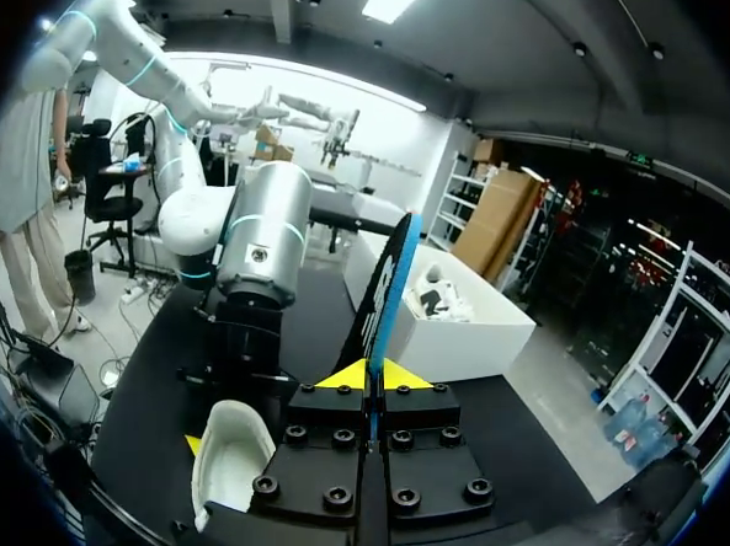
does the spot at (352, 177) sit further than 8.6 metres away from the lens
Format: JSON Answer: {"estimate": false}
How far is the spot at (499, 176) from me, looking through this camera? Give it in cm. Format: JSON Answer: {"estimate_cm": 313.9}
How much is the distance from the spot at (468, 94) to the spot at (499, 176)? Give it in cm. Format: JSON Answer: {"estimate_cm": 235.3}
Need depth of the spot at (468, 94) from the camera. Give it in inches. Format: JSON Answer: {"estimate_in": 156.5}
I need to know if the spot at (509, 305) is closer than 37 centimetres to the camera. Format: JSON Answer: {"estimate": false}
